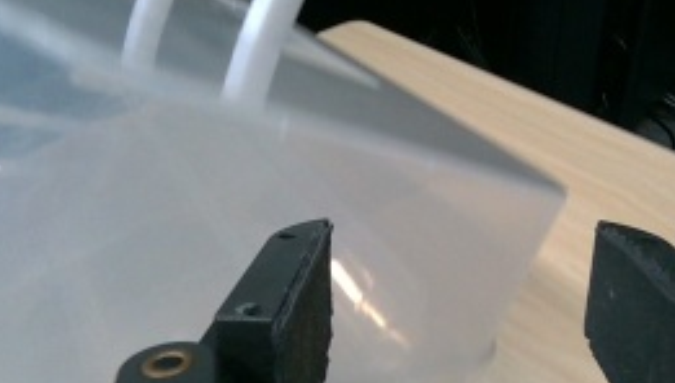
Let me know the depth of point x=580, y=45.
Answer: 1397 millimeters
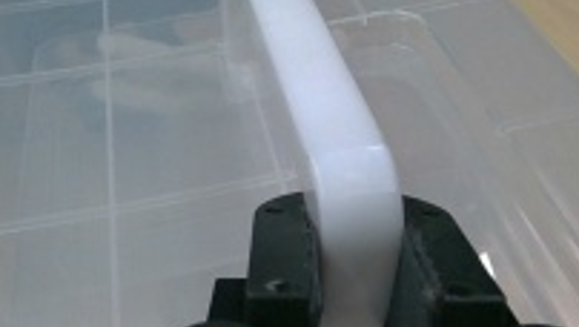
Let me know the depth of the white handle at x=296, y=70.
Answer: 120 millimeters
